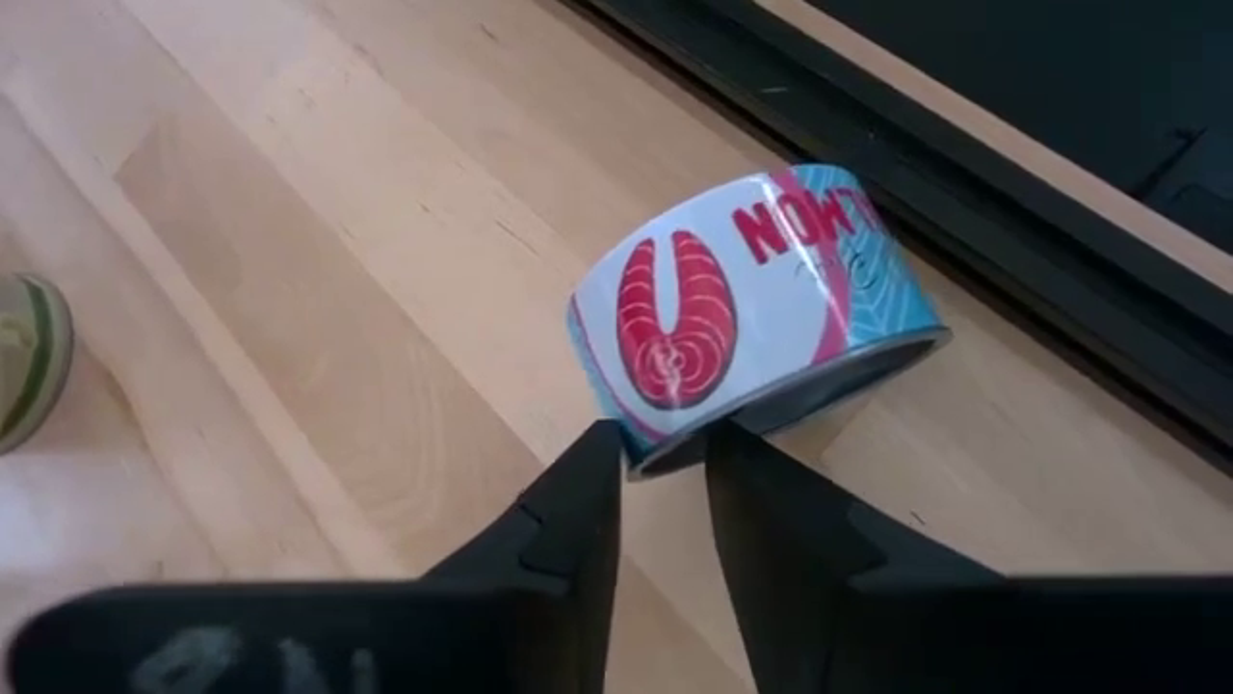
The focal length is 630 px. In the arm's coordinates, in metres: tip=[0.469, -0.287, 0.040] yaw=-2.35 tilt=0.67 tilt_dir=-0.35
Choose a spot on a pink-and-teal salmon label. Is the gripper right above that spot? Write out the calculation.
Pink-and-teal salmon label: pixel (760, 317)
Going straight down, the gripper lands at: (674, 453)
Gap right in the image: about 0.018 m
Gap up in the image: about 0.016 m
Image right, in the arm's axes = (cos(yaw), sin(yaw)) = (cos(-2.35), sin(-2.35)) = (-0.703, -0.711)
Image up, in the arm's axes = (-sin(yaw), cos(yaw)) = (0.711, -0.703)
Move = gap right * image right + gap up * image up = 0.018 * (-0.703, -0.711) + 0.016 * (0.711, -0.703) = (-0.001, -0.024) m
Goal = tip + move = (0.469, -0.287) + (-0.001, -0.024) = (0.468, -0.311) m
Length of the move = sqrt((-0.001)^2 + (-0.024)^2) = 0.024 m
Lined up (within 0.02 m)? 0.024 >= 0.02, so no
